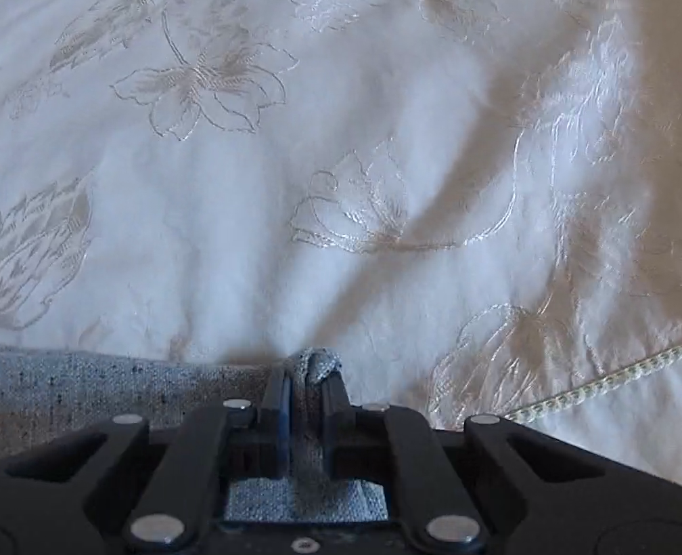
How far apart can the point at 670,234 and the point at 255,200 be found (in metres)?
0.158

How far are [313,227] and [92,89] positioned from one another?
121mm

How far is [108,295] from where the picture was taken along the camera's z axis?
0.526 feet

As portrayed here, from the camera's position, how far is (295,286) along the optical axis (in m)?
0.165

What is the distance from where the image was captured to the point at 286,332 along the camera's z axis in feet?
0.523

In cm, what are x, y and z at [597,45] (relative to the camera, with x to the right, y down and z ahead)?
(12.2, -10.7, 19.6)

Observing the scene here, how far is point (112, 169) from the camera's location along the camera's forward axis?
0.178 metres

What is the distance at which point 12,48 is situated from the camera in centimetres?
20.1

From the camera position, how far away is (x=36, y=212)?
0.169 metres

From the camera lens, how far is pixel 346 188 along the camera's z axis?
0.179m

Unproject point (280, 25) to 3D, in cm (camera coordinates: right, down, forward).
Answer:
(-2.7, -11.6, 21.1)

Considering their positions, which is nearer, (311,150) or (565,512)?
(565,512)

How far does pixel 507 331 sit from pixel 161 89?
0.545 ft

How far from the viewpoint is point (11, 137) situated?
0.181 metres

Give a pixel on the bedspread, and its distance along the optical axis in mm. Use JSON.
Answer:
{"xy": [226, 86], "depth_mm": 195}

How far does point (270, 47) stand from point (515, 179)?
0.119m

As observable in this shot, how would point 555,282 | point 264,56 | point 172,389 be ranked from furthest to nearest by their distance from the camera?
point 264,56 → point 555,282 → point 172,389

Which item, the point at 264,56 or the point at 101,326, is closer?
the point at 101,326
